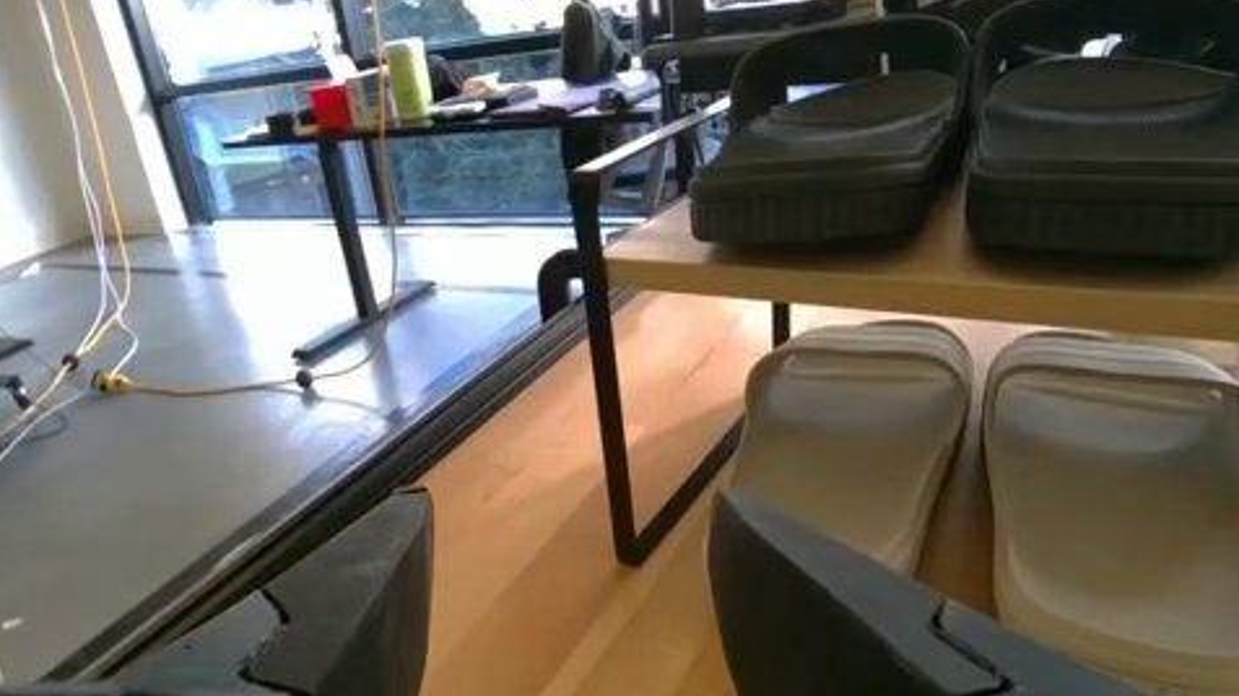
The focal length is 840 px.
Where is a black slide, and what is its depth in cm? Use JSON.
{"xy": [819, 180], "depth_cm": 26.2}
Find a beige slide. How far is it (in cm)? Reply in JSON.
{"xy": [1126, 429], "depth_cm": 34.6}
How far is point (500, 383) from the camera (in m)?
0.548
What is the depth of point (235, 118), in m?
4.657
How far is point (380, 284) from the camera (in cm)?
370.2
